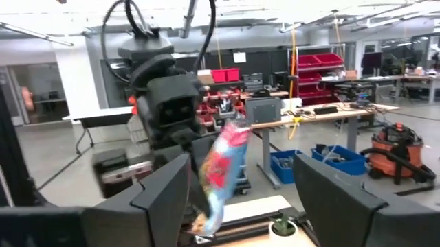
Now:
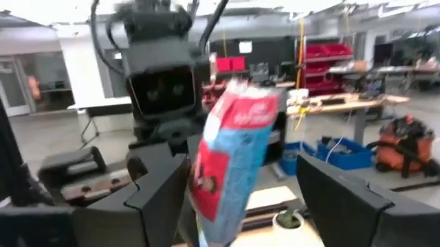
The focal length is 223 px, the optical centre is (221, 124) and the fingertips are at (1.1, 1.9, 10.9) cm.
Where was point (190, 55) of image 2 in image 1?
[193, 88]
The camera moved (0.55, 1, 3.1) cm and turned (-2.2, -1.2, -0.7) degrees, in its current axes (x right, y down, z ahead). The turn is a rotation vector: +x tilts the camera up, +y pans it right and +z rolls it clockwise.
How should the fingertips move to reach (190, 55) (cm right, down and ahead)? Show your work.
Same point in image 1: (193, 88)
Lens distortion: small
Corrected for the turn = (193, 88) rotated by (2.2, 1.2, 0.7) degrees = (198, 79)
Disparity in y = 79 - 55 = 24 px
Pixels from centre = 79 - 124 = -45 px
Depth = (focal length × move down - pixels from centre × move ahead) / disparity = (223 × 1 - (-45) × 3.1) / 24 = (223 - (-139.5)) / 24 = 362.5 / 24 = 15.1 cm
Right of the camera = (x - centre x) × depth / focal length = (190 - 221) × 15.1 / 223 = -2.1 cm
Down from the camera = (y - centre y) × depth / focal length = (55 - 124) × 15.1 / 223 = -4.7 cm
From the fingertips = (right, down, depth) - fingertips = (-2.1, -4.7, 15.1) - (1.1, 1.9, 10.9) = (-3.2, -6.6, 4.2) cm
Would closing now pinch that exact spot? no
